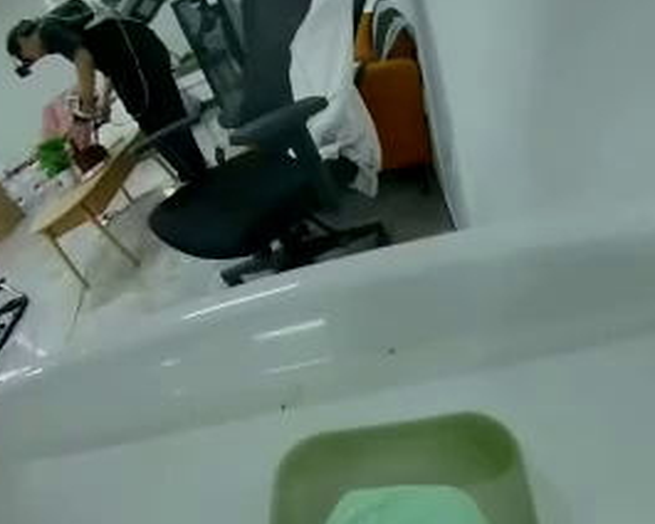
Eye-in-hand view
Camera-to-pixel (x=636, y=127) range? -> 0.20 metres
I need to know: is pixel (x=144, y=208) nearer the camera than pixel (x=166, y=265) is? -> No
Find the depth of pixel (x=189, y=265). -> 2.07 metres
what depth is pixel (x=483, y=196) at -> 0.73 metres
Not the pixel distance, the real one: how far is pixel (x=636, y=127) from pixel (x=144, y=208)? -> 3.14 metres
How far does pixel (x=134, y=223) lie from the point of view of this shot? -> 2.78 metres
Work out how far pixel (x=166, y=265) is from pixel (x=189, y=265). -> 0.19 metres
